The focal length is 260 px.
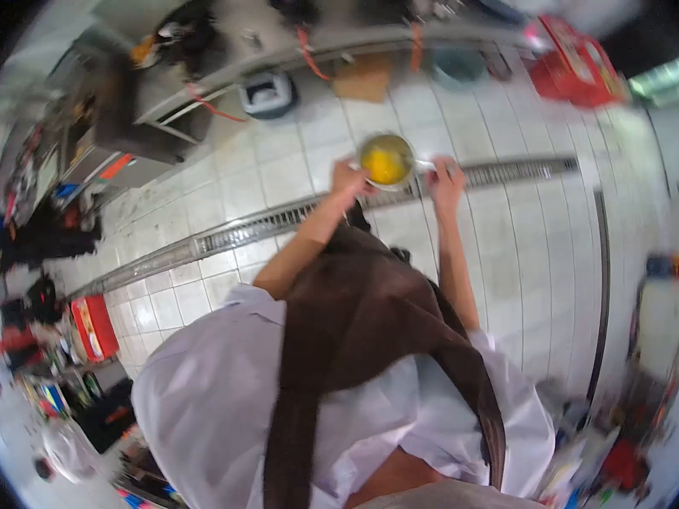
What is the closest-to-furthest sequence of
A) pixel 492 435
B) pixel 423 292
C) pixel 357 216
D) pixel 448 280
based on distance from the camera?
pixel 492 435, pixel 423 292, pixel 448 280, pixel 357 216

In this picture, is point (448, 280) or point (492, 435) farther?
point (448, 280)

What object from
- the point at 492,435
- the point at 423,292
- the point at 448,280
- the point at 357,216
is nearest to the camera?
the point at 492,435

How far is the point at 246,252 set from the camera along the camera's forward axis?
5.197 ft

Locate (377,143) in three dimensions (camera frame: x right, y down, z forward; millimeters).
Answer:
(84, -251, 546)

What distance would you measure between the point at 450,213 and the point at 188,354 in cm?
48.2

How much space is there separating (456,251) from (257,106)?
1275mm

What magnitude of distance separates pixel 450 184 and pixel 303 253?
1.023 ft

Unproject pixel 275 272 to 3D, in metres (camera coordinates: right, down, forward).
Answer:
(-0.106, 0.029, 0.421)

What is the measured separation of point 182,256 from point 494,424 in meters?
1.97

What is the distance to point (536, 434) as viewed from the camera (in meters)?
0.15

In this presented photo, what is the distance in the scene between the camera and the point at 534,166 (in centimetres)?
140.1

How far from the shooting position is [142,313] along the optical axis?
168.6cm

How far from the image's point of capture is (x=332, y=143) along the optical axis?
1.50 meters

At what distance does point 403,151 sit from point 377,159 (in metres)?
0.06

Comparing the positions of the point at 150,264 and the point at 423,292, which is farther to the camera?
the point at 150,264

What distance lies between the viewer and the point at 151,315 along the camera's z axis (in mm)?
1704

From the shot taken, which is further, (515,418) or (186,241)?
(186,241)

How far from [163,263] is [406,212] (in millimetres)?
1752

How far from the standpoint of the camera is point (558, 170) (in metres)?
1.37

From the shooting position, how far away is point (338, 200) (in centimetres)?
46.8

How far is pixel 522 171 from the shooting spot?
141.1 centimetres

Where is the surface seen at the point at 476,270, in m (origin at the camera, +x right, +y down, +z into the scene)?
(0.864, 0.095, 1.485)
